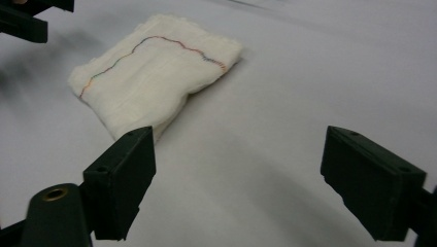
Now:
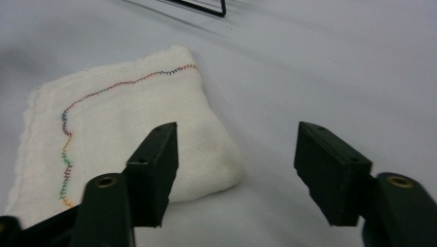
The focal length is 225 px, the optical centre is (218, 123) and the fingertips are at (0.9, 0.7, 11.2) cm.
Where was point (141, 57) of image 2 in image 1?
[210, 33]
